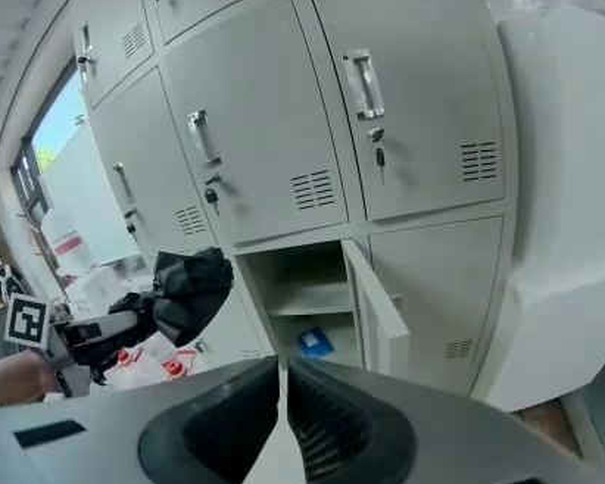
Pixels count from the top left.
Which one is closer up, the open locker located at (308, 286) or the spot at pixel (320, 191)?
The spot at pixel (320, 191), it seems.
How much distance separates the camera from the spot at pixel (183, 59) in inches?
Depth: 13.1 in.
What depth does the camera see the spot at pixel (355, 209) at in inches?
The depth is 15.9 in.
